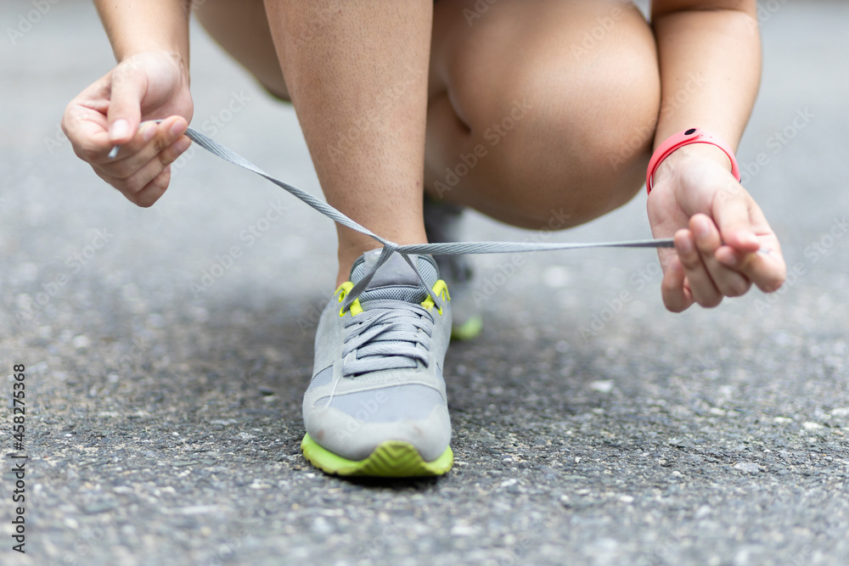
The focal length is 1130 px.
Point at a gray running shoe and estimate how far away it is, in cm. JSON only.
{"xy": [382, 375], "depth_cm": 76.4}
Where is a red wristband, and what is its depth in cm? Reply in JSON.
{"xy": [683, 142], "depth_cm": 80.1}
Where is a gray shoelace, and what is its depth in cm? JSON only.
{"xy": [410, 247], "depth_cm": 79.8}
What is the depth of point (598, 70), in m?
0.888
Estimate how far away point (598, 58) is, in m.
0.895
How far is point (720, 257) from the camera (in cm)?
67.0
